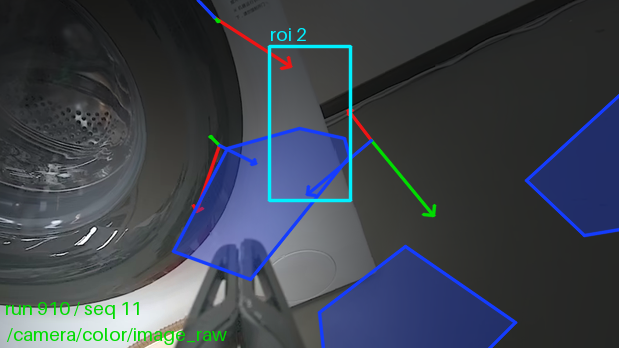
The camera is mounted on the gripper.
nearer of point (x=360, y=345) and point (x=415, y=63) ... point (x=360, y=345)
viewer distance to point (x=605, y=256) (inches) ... 22
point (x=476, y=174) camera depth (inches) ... 30
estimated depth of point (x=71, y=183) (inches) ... 18
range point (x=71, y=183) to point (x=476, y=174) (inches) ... 26
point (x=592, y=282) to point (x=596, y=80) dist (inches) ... 19
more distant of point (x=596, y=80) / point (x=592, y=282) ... point (x=596, y=80)
